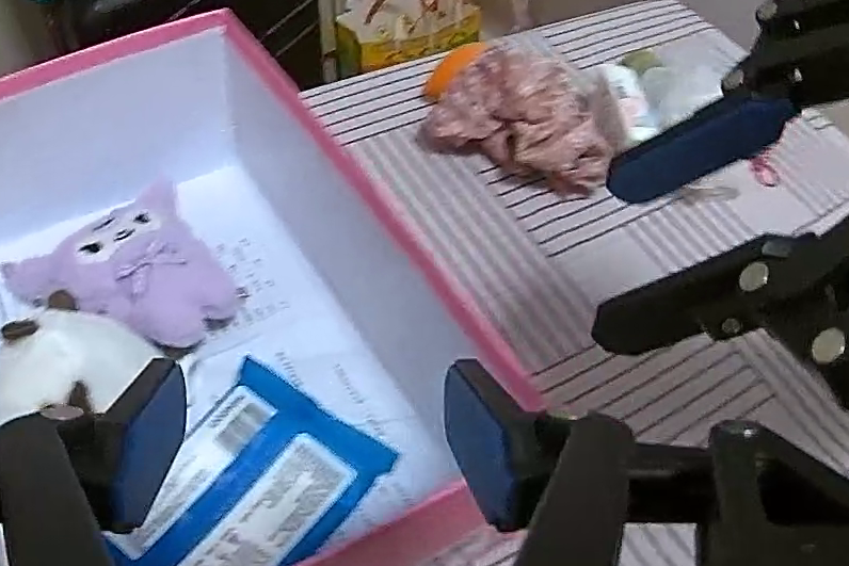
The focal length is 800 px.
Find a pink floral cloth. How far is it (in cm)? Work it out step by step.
Pixel: (513, 108)
Opposite edges: (448, 86), (608, 143)
Span in the image = √((608 - 448)² + (143 - 86)²) = 170 px
Actual span ≈ 9.9 cm
Depth = focal length × actual span / span in the image = 800 × 9.9 / 170 = 46.6 cm
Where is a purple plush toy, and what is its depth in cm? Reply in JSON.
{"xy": [134, 267], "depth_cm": 38.0}
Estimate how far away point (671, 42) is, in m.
0.568
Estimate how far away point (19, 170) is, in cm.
41.8
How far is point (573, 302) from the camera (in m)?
0.401
